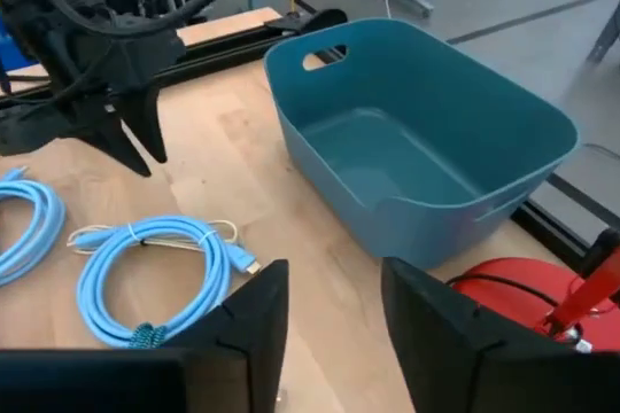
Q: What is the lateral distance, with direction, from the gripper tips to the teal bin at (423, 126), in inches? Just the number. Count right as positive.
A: +5.5
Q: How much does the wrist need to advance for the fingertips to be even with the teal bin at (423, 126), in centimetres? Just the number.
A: 36.0
